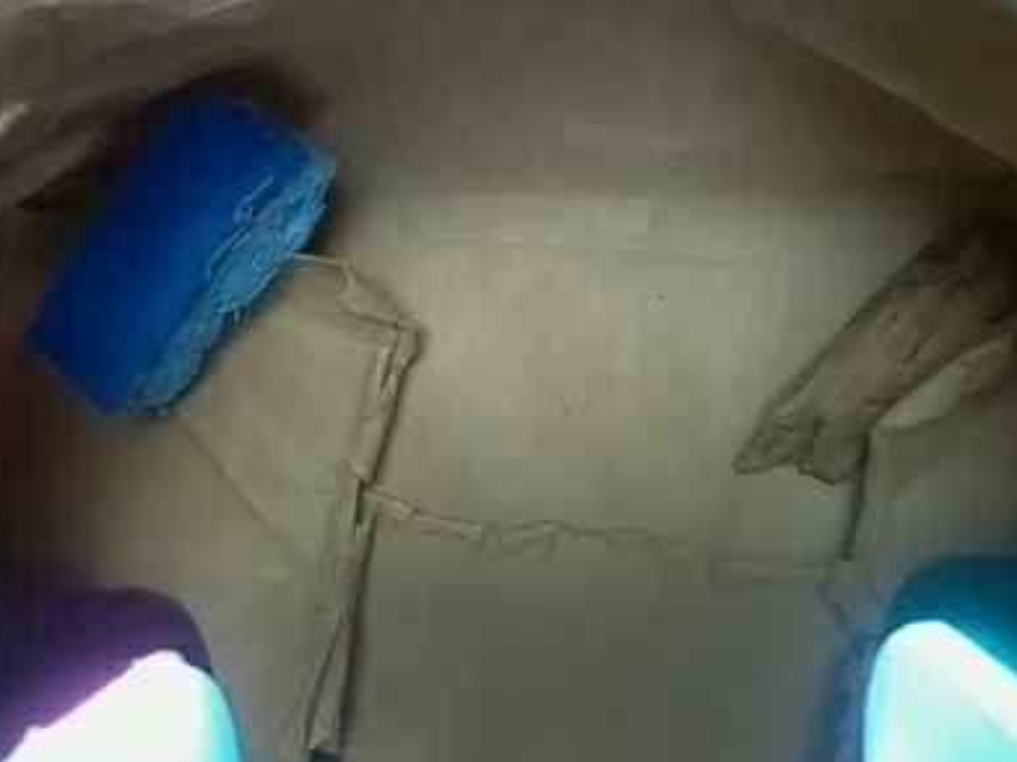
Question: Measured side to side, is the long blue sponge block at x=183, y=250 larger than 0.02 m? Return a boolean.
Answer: true

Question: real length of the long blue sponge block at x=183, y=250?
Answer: 0.072 m

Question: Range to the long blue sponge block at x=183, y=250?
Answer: 0.173 m

